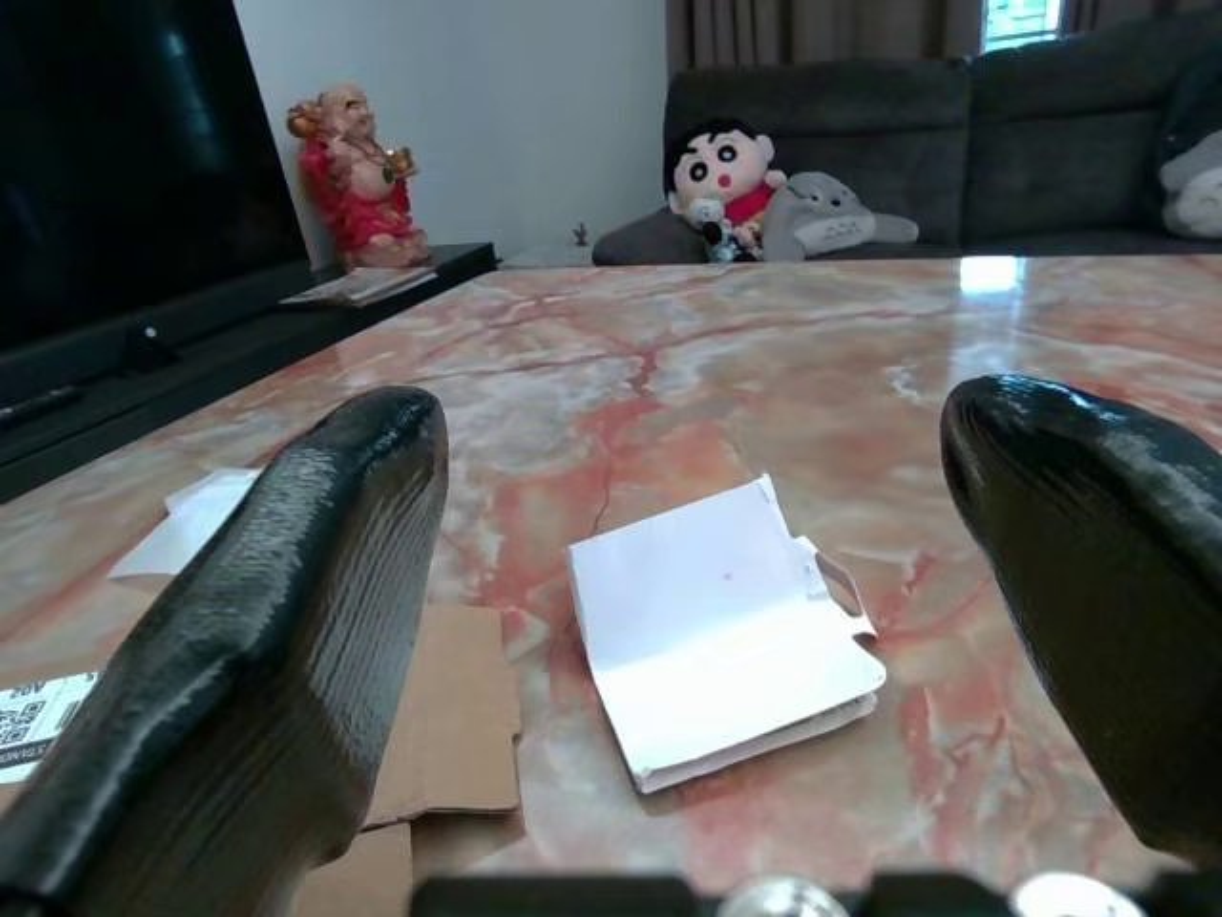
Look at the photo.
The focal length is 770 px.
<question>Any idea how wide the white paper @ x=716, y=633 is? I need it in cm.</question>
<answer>10.6 cm</answer>
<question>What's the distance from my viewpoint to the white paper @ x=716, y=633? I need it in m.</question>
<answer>0.276 m</answer>
